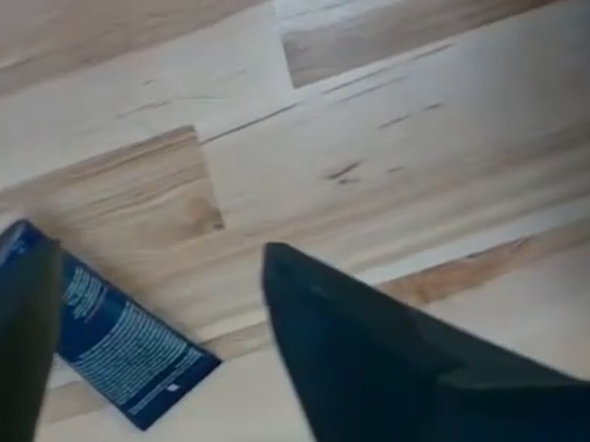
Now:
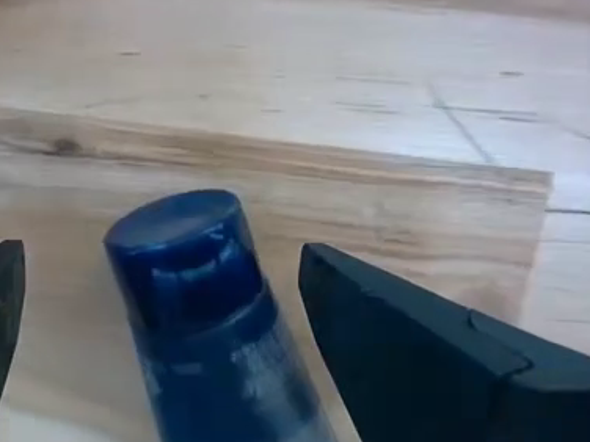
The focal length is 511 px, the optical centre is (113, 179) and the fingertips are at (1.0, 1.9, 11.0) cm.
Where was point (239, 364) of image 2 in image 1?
[69, 303]
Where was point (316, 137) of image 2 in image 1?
[65, 161]
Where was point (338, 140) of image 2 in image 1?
[77, 157]
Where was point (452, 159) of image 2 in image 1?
[139, 140]
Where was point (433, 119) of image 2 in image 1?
[120, 124]
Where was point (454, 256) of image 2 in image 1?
[168, 189]
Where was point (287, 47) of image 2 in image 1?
[27, 121]
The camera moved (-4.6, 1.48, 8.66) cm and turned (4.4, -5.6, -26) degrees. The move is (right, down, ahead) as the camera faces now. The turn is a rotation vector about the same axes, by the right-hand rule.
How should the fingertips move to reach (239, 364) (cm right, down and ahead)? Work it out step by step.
In image 1: (69, 303)
Lens distortion: small
Without the rotation = (69, 303) rotated by (-4.4, 5.6, 26) degrees = (58, 321)
Shift in x = 58 - 239 = -181 px
Pixels from centre = 58 - 113 = -55 px
Depth = (focal length * move right - pixels from centre * move ahead) / shift = (511 * (-4.6) - (-55) * 8.66) / (-181) = (-2350.6 - (-476.3)) / (-181) = -1874.3 / (-181) = 10.4 cm
Right of the camera = (x - centre x) * depth / focal length = (239 - 113) * 10.4 / 511 = 2.6 cm
Down from the camera = (y - centre y) * depth / focal length = (364 - 179) * 10.4 / 511 = 3.8 cm
From the fingertips = (right, down, depth) - fingertips = (2.6, 3.8, 10.4) - (1.0, 1.9, 11.0) = (1.6, 1.9, -0.6) cm
Between the fingers? maybe
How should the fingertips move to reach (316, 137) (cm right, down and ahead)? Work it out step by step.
In image 1: (65, 161)
Lens distortion: small
Without the rotation = (65, 161) rotated by (-4.4, 5.6, 26) degrees = (117, 191)
Shift in x = 117 - 316 = -199 px
Pixels from centre = 117 - 113 = 4 px
Depth = (focal length * move right - pixels from centre * move ahead) / shift = (511 * (-4.6) - 4 * 8.66) / (-199) = (-2350.6 - 34.64) / (-199) = -2385.24 / (-199) = 12.0 cm
Right of the camera = (x - centre x) * depth / focal length = (316 - 113) * 12.0 / 511 = 4.8 cm
Down from the camera = (y - centre y) * depth / focal length = (137 - 179) * 12.0 / 511 = -1.0 cm
From the fingertips = (right, down, depth) - fingertips = (4.8, -1.0, 12.0) - (1.0, 1.9, 11.0) = (3.8, -2.9, 1.0) cm
Between the fingers? no
